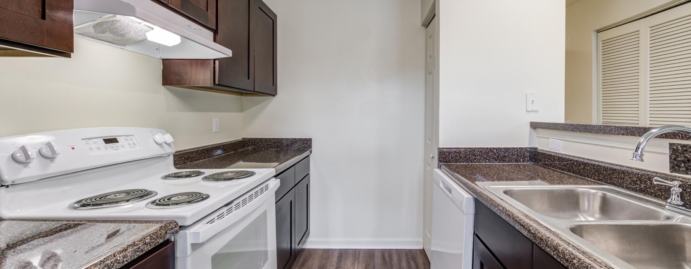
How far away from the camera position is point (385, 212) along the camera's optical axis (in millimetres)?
2426

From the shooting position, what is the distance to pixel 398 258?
225 centimetres

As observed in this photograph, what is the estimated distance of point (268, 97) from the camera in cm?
242

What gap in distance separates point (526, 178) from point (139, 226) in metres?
1.46

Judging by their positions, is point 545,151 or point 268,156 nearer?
point 545,151

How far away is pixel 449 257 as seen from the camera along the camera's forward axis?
132 cm

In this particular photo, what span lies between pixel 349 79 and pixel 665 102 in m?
2.28

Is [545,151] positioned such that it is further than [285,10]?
No

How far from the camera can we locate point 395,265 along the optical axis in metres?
2.14

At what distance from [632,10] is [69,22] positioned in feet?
11.0

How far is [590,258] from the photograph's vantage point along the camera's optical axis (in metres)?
0.54

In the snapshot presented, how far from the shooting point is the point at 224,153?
2078 mm

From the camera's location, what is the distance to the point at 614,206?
0.99 m

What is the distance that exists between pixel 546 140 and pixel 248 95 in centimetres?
215

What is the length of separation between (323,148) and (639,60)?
2576mm

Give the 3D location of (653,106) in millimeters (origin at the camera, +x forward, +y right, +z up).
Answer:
(2029, 2270, 205)

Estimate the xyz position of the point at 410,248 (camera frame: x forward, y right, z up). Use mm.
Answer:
(2402, 572, -998)

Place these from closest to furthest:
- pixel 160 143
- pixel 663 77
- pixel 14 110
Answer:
pixel 14 110
pixel 160 143
pixel 663 77

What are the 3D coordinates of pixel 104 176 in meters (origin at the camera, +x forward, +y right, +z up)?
(1.08, -0.95, -0.17)

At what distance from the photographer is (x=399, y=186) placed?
7.89 feet

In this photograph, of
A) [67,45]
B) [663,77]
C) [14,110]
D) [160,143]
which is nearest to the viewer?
[67,45]

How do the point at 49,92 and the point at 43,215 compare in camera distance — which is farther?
the point at 49,92

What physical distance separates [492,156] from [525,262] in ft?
3.34
